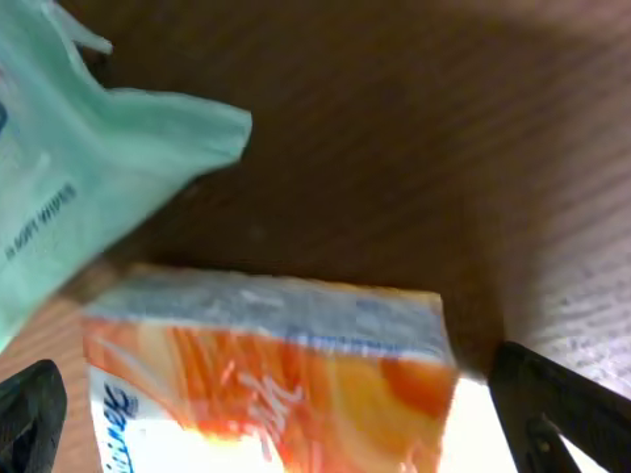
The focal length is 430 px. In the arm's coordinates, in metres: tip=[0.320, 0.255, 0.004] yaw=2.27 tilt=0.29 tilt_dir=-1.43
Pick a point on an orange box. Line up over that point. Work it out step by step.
Orange box: pixel (246, 355)
Where the gripper would land: (267, 391)
Error right in the image ≈ 0.000 m
Error up in the image ≈ 0.017 m
Image right, in the arm's axes = (cos(yaw), sin(yaw)) = (cos(2.27), sin(2.27)) = (-0.644, 0.765)
Image up, in the arm's axes = (-sin(yaw), cos(yaw)) = (-0.765, -0.644)
Move = error right × image right + error up × image up = 0.000 × (-0.644, 0.765) + 0.017 × (-0.765, -0.644) = (-0.013, -0.011) m
Goal = tip + move = (0.320, 0.255) + (-0.013, -0.011) = (0.307, 0.244) m
Distance to move = √((-0.013)² + (-0.011)²) = 0.017 m
Lined up already (within 0.02 m)? 0.017 < 0.02, so yes
